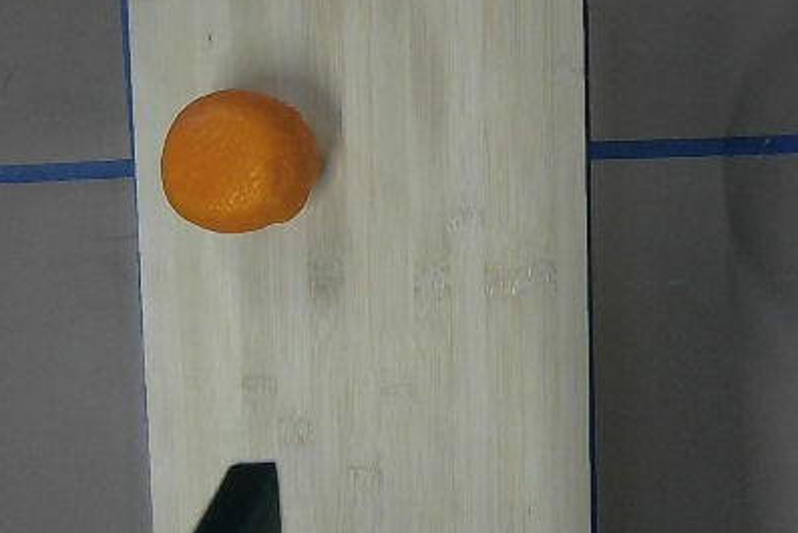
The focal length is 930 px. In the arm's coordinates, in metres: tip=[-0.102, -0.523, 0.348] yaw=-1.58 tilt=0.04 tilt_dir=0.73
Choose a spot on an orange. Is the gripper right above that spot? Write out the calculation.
Orange: at (242, 157)
Going straight down, the gripper lands at: (522, 214)
Error right in the picture ≈ -0.133 m
Error up in the picture ≈ 0.037 m
Picture right, in the arm's axes = (cos(yaw), sin(yaw)) = (cos(-1.58), sin(-1.58)) = (-0.009, -1.000)
Picture up, in the arm's axes = (-sin(yaw), cos(yaw)) = (1.000, -0.009)
Move = error right × picture right + error up × picture up = -0.133 × (-0.009, -1.000) + 0.037 × (1.000, -0.009) = (0.038, 0.133) m
Goal = tip + move = (-0.102, -0.523) + (0.038, 0.133) = (-0.064, -0.390) m
Length of the move = √(0.038² + 0.133²) = 0.138 m
Lined up (within 0.02 m)? 0.138 ≥ 0.02, so no
